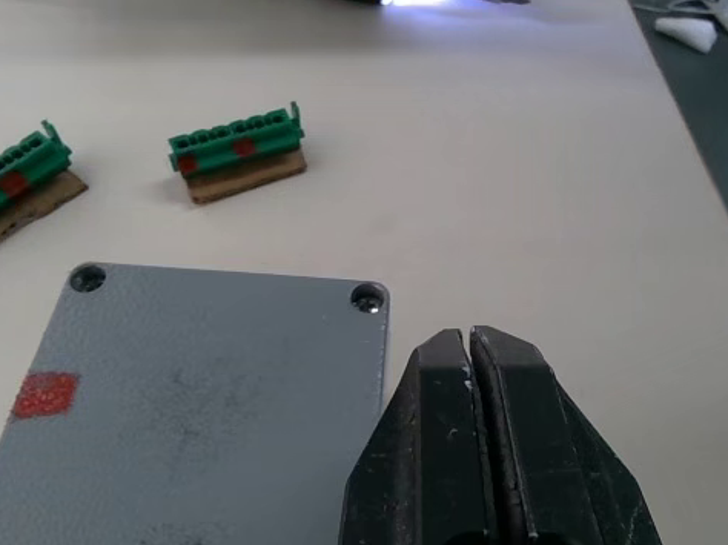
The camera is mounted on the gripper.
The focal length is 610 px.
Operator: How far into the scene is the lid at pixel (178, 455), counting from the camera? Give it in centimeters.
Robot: 10.9 centimeters
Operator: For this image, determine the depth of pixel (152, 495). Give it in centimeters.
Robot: 10.5 centimeters
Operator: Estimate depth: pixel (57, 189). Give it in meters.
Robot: 0.215 meters
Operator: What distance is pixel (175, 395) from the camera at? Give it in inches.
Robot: 4.6 inches
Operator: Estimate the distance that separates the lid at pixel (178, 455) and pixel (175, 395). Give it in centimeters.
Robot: 1.2 centimeters
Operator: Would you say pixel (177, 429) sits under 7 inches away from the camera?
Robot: yes
